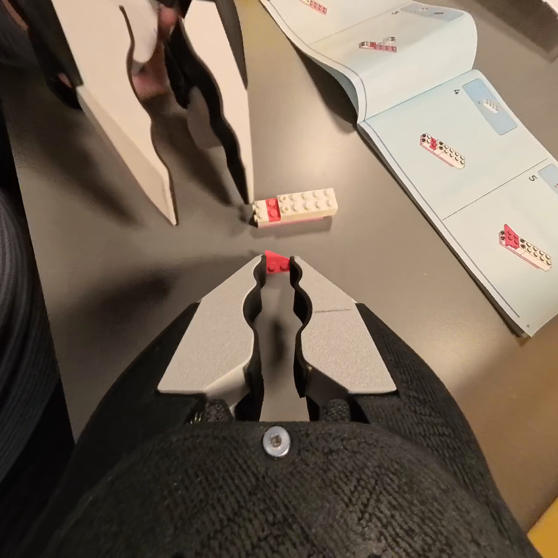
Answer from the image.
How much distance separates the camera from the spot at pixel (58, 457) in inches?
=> 7.6
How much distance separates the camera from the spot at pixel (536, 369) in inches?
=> 6.0
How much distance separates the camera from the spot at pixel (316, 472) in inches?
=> 1.8
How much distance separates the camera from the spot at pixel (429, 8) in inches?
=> 8.2
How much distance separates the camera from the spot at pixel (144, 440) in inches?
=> 2.1
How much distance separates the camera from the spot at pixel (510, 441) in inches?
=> 5.6
